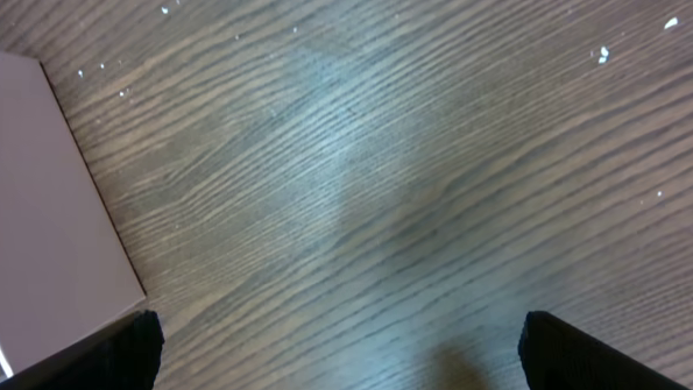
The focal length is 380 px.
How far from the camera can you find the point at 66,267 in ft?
0.720

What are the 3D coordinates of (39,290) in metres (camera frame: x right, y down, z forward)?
(-0.167, 0.052, 0.198)

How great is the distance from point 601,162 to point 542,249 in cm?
6.4

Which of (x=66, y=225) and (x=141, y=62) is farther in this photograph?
(x=141, y=62)

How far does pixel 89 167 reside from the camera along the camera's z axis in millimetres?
266

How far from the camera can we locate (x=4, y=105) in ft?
0.719

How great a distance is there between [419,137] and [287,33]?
0.356ft

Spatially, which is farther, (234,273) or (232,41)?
(234,273)

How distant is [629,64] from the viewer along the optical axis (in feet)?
0.739

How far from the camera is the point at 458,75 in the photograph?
0.235 m

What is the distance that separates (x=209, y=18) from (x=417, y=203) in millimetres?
183

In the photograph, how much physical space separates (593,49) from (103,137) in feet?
1.066

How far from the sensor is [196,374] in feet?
0.918

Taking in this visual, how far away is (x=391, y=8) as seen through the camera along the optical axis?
233 millimetres

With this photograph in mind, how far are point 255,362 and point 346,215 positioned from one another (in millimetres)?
129

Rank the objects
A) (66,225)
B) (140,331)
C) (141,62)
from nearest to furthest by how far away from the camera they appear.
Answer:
1. (140,331)
2. (66,225)
3. (141,62)

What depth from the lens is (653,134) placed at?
0.751 ft

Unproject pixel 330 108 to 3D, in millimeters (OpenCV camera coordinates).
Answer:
(-11, -56, 245)

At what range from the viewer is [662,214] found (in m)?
0.234

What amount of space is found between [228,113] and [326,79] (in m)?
0.070

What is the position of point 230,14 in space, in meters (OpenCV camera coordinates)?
(-0.076, -0.118, 0.243)

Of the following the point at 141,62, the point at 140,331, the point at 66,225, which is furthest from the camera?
the point at 141,62

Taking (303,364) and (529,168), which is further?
(303,364)
